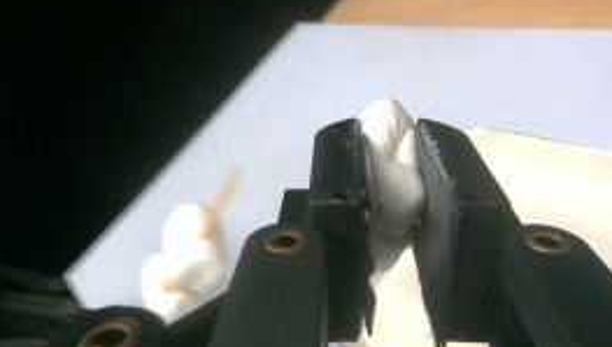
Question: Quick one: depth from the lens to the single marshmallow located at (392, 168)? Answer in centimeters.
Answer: About 10.1 cm

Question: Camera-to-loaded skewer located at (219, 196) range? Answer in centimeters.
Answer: About 45.8 cm

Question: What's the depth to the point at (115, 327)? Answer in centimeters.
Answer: About 6.2 cm

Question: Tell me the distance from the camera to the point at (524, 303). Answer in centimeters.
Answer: About 6.6 cm

